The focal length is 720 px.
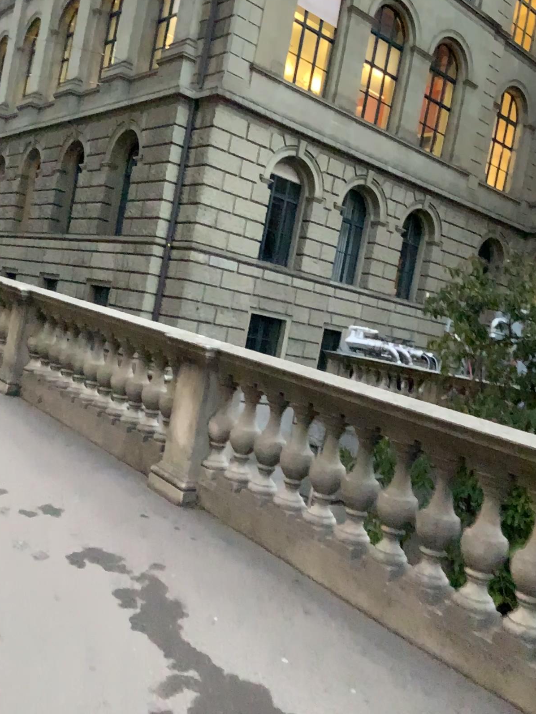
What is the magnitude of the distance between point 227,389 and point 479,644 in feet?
7.14

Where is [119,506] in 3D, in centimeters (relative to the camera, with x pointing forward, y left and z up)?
(444, 90, -92)

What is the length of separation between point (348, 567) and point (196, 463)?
143 cm

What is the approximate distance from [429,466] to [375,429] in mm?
369

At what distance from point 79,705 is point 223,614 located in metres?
0.94

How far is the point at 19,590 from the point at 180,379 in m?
1.93

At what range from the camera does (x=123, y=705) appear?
246 cm

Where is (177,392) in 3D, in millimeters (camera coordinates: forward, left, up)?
(4836, 607, -240)

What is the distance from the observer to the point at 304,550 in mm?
3837

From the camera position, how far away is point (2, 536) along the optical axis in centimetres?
368

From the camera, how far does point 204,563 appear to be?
3795mm

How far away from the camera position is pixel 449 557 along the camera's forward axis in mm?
3388

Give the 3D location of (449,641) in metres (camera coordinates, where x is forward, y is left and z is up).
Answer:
(3.12, -0.78, -1.23)

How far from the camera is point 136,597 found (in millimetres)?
3269

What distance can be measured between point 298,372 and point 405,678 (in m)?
1.63

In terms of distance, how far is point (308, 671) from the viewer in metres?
2.89

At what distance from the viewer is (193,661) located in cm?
283

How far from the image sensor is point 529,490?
9.78 ft
